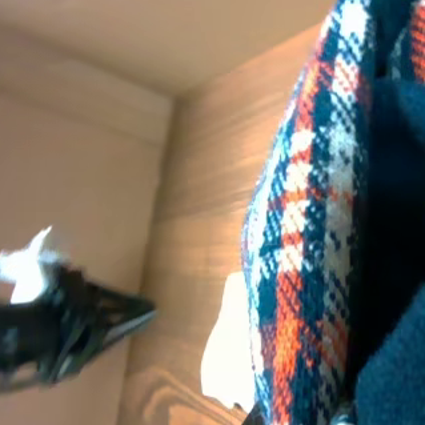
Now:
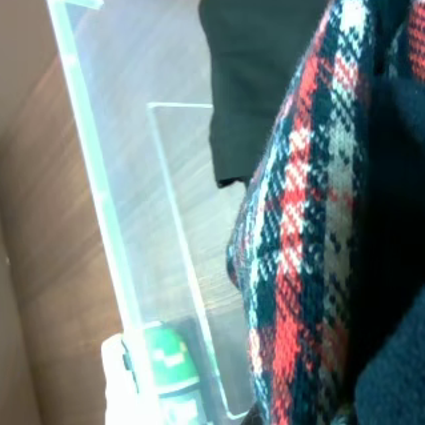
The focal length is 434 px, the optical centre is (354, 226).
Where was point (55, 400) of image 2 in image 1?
[156, 302]
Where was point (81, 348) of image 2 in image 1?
[200, 272]
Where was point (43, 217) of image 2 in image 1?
[206, 161]
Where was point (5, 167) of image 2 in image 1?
[188, 111]
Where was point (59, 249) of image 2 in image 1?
[211, 190]
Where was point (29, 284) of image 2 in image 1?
[171, 206]
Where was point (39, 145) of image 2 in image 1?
[226, 107]
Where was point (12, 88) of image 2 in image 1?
[227, 59]
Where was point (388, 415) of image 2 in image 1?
on the gripper
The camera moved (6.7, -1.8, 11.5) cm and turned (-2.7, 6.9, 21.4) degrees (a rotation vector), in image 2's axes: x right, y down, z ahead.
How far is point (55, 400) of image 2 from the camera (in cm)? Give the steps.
In image 1: (156, 302)
Lens distortion: too large to triangulate
Estimated depth ≈ 66.5 cm
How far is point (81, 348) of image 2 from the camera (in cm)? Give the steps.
In image 1: (200, 272)
Lens distortion: small
Corrected for the turn = (200, 272) rotated by (2.7, -6.9, -21.4) degrees = (166, 319)
Shift in x = 166 - 81 = 85 px
Pixels from centre = 166 - 354 = -188 px
Depth = (focal length * move right - pixels from centre * move ahead) / shift = (434 * 6.7 - (-188) * 11.5) / 85 = (2907.8 - (-2162)) / 85 = 5069.8 / 85 = 59.6 cm
